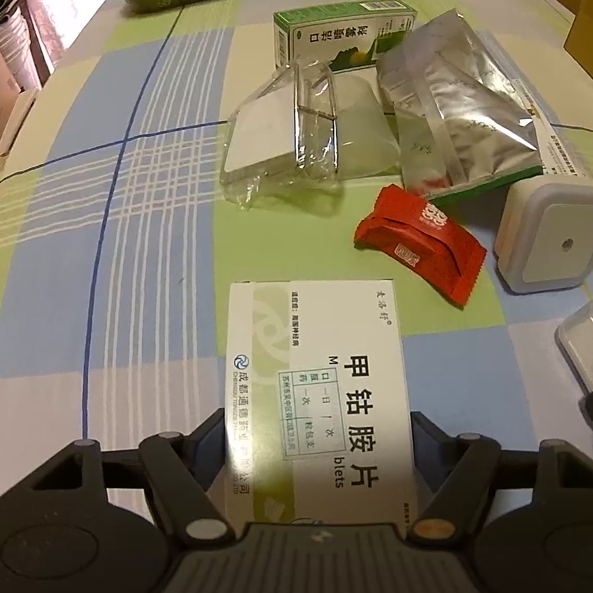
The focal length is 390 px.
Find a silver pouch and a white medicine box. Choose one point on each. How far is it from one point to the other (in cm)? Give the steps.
Silver pouch: at (460, 121), depth ≈ 18.0 cm
White medicine box: at (319, 387), depth ≈ 14.3 cm
Gap in the image plane ≈ 15.3 cm
Depth gap = 18.0 - 14.3 = 3.7 cm
Total distance = √(gap in the image plane² + depth gap²) = √(15.3² + 3.7²) = 15.7 cm
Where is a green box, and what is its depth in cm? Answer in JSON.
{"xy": [345, 34], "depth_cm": 23.8}
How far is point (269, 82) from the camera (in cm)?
20.2
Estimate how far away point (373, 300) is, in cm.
15.8
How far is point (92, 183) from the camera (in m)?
0.223
